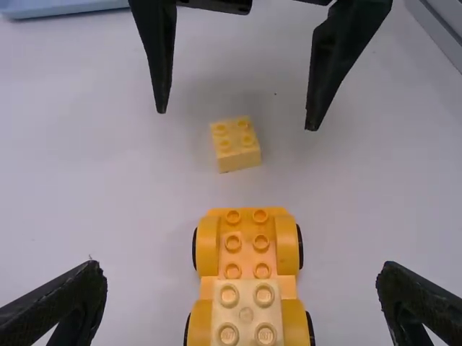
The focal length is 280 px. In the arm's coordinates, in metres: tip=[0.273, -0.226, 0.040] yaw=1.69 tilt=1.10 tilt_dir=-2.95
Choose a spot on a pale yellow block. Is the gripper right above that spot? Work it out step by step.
Pale yellow block: pixel (246, 305)
Where the gripper would land: (250, 303)
Error right in the image ≈ -0.002 m
Error up in the image ≈ -0.001 m
Image right, in the arm's axes = (cos(yaw), sin(yaw)) = (cos(1.69), sin(1.69)) = (-0.119, 0.993)
Image up, in the arm's axes = (-sin(yaw), cos(yaw)) = (-0.993, -0.119)
Move = error right × image right + error up × image up = -0.002 × (-0.119, 0.993) + (-0.001) × (-0.993, -0.119) = (0.001, -0.002) m
Target = tip + move = (0.273, -0.226) + (0.001, -0.002) = (0.274, -0.228) m
Distance to move = √(0.001² + (-0.002)²) = 0.002 m
Lined up (within 0.02 m)? 0.002 < 0.02, so yes
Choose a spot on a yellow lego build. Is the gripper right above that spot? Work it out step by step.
Yellow lego build: pixel (236, 145)
Where the gripper would land: (250, 303)
Error right in the image ≈ -0.009 m
Error up in the image ≈ 0.111 m
Image right, in the arm's axes = (cos(yaw), sin(yaw)) = (cos(1.69), sin(1.69)) = (-0.119, 0.993)
Image up, in the arm's axes = (-sin(yaw), cos(yaw)) = (-0.993, -0.119)
Move = error right × image right + error up × image up = -0.009 × (-0.119, 0.993) + 0.111 × (-0.993, -0.119) = (-0.109, -0.022) m
Target = tip + move = (0.273, -0.226) + (-0.109, -0.022) = (0.164, -0.248) m
Distance to move = √((-0.109)² + (-0.022)²) = 0.111 m
Lined up (within 0.02 m)? 0.111 ≥ 0.02, so no
